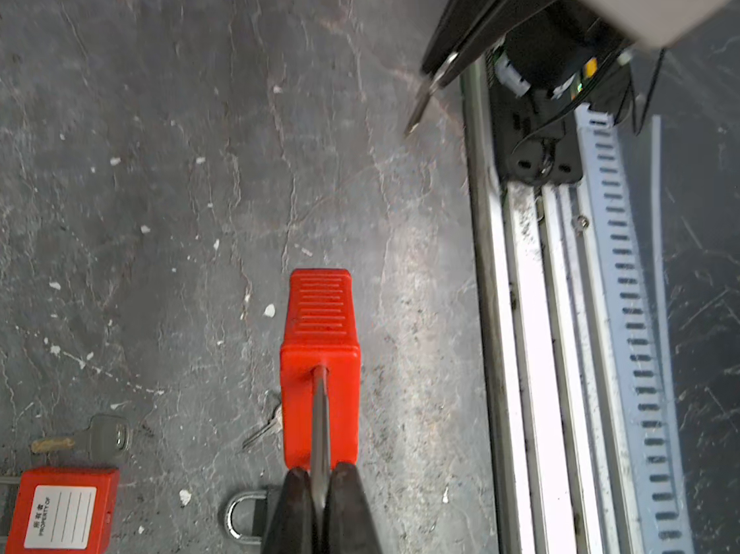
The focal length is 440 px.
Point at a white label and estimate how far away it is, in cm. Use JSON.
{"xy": [61, 516], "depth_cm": 23.1}
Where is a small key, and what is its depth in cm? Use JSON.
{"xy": [101, 441], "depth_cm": 25.9}
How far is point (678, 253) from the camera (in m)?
0.358
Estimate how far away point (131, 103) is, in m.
0.317
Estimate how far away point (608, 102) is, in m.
0.389
